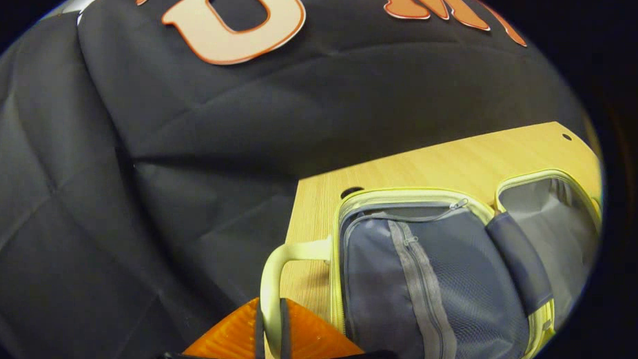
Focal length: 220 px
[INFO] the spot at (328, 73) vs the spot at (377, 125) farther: the spot at (377, 125)
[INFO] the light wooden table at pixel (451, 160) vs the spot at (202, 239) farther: the spot at (202, 239)
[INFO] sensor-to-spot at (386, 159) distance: 595 mm
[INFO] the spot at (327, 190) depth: 564 mm
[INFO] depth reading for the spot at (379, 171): 558 mm
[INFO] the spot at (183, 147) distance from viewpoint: 514 mm
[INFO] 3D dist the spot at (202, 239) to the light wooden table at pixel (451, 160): 768 mm
